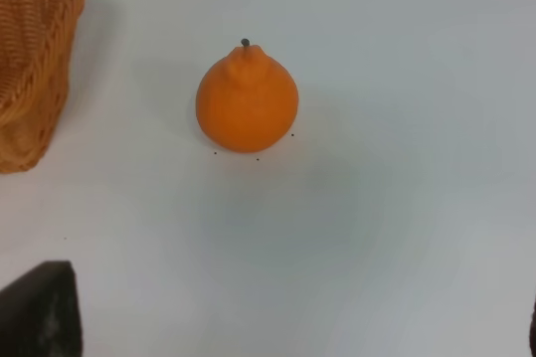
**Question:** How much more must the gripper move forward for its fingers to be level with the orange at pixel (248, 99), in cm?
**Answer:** I'd say 33.1 centimeters.

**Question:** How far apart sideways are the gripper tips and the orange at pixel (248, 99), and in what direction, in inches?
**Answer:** 1.2 inches left, more or less.

